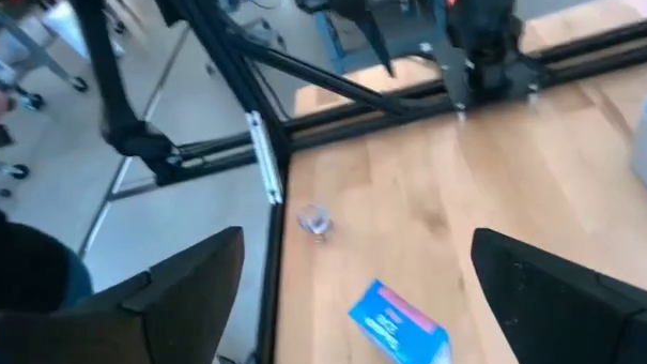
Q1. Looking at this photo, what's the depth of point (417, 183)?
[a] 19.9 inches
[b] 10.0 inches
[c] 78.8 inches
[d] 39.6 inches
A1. a

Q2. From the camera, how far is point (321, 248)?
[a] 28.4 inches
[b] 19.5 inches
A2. b

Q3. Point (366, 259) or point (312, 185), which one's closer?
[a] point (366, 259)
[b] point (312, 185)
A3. a

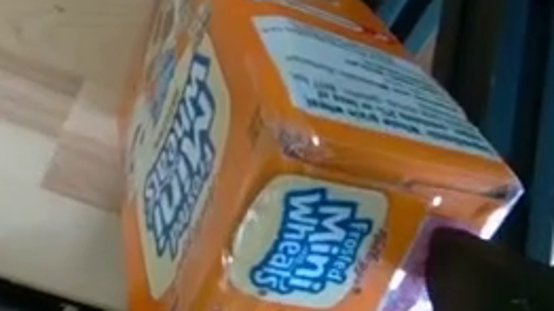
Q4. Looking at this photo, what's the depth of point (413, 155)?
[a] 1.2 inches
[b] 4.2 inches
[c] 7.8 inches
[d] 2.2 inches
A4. b

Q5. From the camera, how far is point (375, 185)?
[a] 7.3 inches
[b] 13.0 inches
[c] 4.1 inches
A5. c

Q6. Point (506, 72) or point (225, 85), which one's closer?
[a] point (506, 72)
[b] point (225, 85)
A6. b

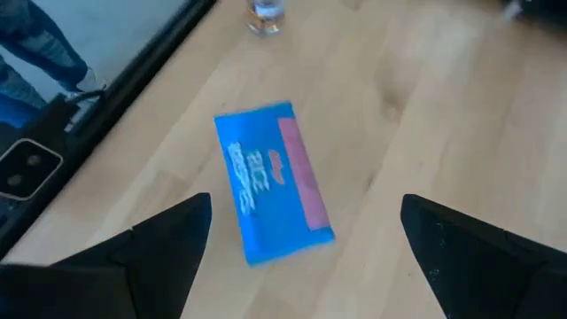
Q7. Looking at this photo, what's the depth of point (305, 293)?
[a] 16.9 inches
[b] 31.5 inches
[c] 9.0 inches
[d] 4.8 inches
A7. c

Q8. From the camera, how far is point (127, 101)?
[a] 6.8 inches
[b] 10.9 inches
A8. b

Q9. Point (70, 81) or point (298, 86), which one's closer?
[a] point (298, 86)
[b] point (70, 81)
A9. a

